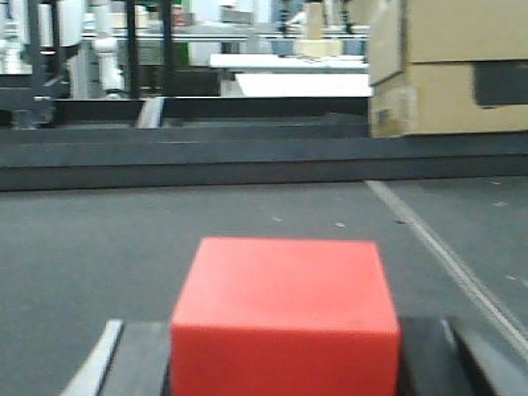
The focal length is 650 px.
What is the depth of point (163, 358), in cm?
10.0
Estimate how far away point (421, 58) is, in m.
1.085
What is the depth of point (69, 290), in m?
0.736
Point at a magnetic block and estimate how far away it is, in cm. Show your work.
Location: (285, 326)
Edges: (171, 373), (395, 378)
Apparent span = √((395 − 171)² + (378 − 373)²) = 224 px
Actual span ≈ 3.4 cm
Depth = focal length × actual span / apparent span = 650 × 3.4 / 224 = 9.9 cm
